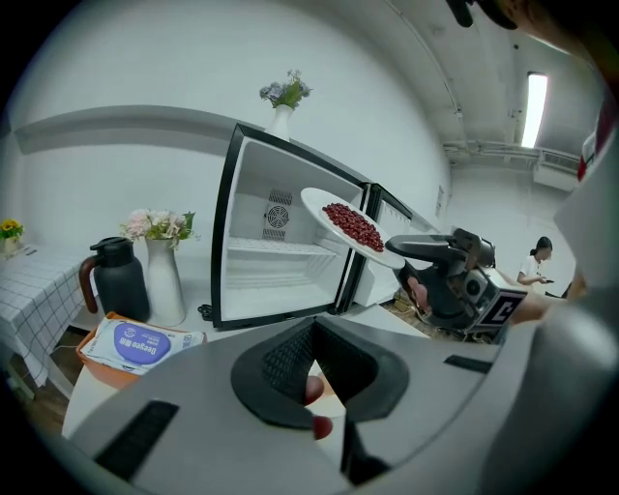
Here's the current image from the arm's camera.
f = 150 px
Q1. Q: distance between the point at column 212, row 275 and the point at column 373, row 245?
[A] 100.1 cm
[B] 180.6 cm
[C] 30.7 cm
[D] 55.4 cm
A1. C

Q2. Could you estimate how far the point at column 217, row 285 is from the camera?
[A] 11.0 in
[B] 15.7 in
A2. A

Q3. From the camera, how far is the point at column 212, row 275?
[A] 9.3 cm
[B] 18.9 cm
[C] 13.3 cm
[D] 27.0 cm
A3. D

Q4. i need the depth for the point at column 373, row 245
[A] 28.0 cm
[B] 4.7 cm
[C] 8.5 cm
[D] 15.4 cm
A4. D

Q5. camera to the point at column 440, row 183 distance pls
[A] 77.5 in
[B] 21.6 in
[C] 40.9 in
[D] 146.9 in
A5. A

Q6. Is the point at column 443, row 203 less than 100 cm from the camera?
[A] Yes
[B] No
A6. B

